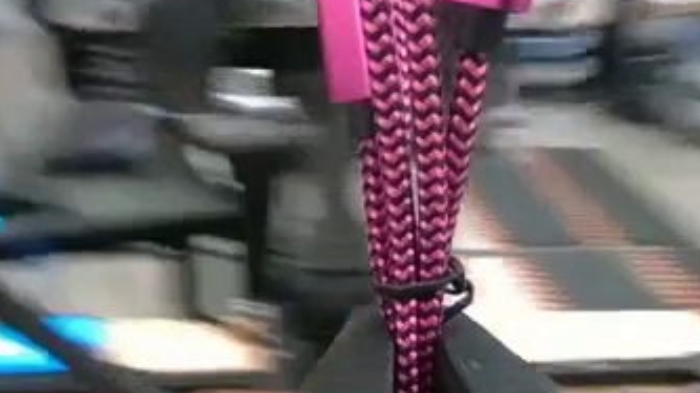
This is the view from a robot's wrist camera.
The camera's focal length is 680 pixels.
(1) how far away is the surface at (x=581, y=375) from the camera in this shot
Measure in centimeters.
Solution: 60.7 centimeters
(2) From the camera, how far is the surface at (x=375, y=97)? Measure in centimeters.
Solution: 8.6 centimeters
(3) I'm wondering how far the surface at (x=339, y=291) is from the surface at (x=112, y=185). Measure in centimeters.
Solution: 47.5 centimeters
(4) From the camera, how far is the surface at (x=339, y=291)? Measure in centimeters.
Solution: 49.1 centimeters
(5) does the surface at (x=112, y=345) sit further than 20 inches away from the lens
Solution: yes
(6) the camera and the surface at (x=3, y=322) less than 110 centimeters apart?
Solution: yes
